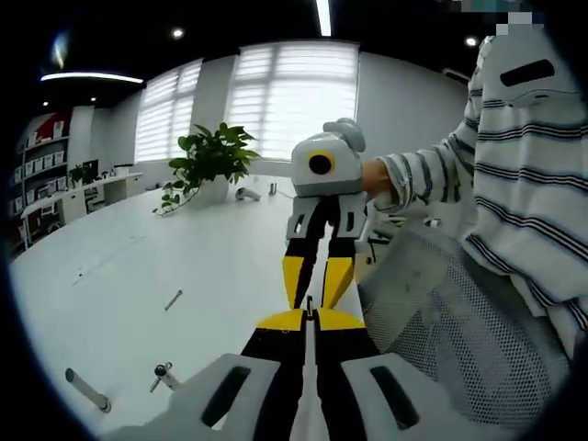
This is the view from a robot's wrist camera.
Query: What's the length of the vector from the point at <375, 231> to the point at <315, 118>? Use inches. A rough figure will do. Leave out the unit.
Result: 63
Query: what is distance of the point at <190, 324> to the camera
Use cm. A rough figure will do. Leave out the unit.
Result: 21
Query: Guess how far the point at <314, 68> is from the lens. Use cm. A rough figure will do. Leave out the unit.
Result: 197
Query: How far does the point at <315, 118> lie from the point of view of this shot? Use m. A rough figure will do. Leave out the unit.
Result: 2.22
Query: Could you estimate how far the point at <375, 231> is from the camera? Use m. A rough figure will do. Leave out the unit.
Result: 1.62
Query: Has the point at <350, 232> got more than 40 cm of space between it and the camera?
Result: No.
